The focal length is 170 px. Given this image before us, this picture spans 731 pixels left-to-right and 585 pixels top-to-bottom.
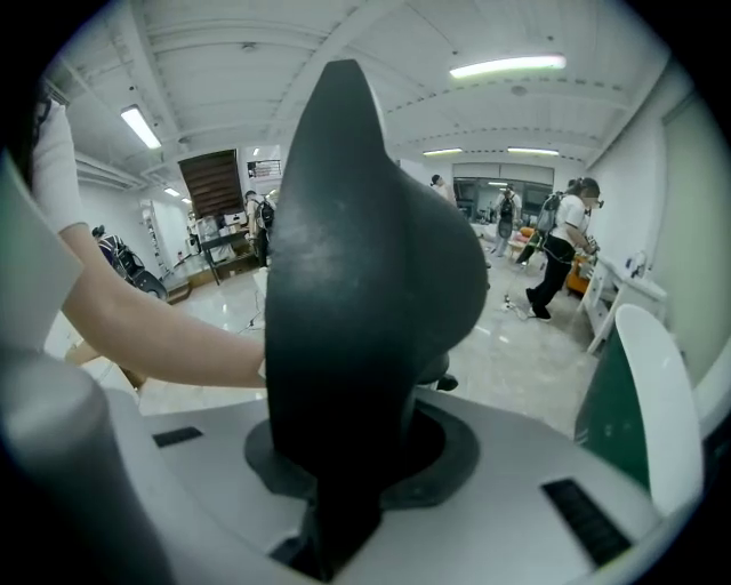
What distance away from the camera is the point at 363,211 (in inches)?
2.42

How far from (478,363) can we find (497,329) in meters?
0.510

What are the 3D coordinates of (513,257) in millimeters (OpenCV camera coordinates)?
(2974, -765, 2848)

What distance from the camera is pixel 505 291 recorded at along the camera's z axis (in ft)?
6.274

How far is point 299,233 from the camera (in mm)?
61

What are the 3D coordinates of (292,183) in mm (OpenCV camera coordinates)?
(-31, -46, 61)

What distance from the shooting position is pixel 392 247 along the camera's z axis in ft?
0.202

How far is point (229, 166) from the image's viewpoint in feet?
9.351

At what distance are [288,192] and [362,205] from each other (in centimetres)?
3.1

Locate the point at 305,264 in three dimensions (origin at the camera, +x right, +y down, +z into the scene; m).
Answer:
(-0.023, -0.011, 0.061)

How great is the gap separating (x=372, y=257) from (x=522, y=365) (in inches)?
62.35

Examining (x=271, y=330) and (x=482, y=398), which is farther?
(x=482, y=398)

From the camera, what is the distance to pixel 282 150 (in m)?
2.920

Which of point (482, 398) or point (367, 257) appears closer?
point (367, 257)

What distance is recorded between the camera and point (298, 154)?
61 mm

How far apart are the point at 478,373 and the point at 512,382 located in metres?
0.257

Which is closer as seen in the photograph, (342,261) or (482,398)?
(342,261)

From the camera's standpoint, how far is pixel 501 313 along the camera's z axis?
1.542 m

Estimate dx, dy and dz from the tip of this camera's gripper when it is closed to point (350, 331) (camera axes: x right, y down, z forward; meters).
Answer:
(0.001, -0.040, -0.046)

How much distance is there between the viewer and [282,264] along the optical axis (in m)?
0.061

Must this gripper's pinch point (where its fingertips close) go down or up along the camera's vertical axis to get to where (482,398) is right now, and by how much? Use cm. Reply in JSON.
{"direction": "down", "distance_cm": 57.9}

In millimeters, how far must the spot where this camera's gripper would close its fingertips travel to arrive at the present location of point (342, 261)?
79

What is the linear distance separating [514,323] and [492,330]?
31.3 cm
